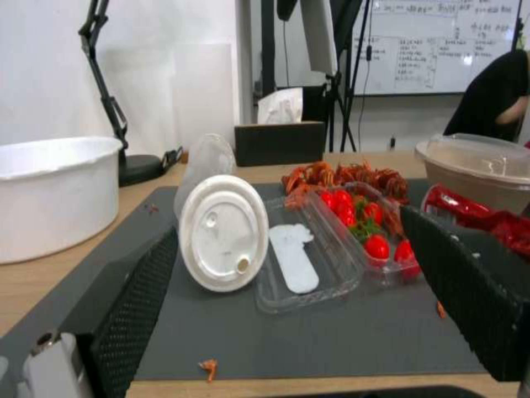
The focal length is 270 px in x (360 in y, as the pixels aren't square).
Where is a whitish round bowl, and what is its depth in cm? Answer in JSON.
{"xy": [58, 183], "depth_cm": 35.8}
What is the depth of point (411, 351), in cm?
21.6
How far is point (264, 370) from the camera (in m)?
0.208
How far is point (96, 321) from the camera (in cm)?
7.0
